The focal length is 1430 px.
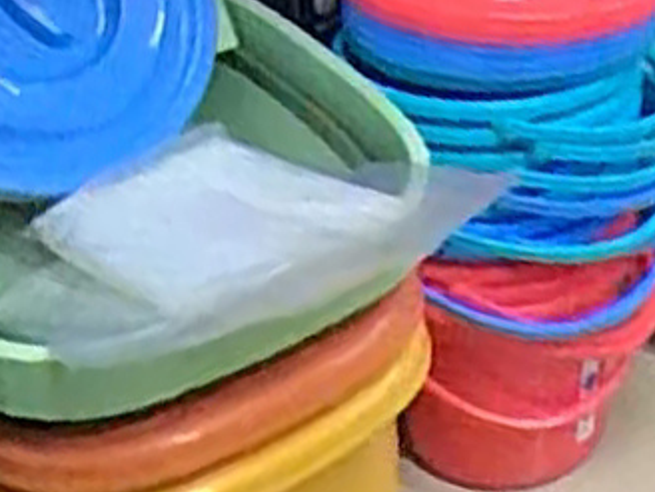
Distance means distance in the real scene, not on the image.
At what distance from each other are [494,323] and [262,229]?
9.62 inches

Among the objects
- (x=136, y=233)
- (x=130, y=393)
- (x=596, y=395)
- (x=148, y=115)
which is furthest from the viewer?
(x=596, y=395)

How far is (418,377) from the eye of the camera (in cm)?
97.4

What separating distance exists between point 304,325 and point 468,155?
0.23 metres

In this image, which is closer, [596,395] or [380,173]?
[380,173]

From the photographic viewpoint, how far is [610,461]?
1.24m

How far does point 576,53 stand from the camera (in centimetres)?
98.7

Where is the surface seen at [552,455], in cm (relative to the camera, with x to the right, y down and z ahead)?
(18.5, 17.2, 117.1)

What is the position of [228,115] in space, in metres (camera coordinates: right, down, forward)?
(-0.073, -0.097, 1.066)

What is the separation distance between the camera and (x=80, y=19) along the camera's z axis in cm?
97.6

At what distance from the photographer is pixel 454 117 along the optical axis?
0.97m

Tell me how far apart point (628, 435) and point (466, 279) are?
32.6 cm

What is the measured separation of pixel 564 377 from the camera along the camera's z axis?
1.07 m

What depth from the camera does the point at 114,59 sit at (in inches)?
38.61

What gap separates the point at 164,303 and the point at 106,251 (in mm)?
90

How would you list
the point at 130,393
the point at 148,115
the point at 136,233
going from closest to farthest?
the point at 130,393 → the point at 136,233 → the point at 148,115

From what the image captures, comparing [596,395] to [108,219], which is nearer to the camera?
[108,219]

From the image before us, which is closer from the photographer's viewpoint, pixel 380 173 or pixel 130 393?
pixel 130 393

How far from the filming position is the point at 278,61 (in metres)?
1.01

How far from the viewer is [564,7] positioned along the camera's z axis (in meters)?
0.99

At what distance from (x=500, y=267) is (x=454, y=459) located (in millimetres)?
223

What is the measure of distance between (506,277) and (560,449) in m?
0.22

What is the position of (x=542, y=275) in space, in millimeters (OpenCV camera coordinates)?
(157, 21, 1035)
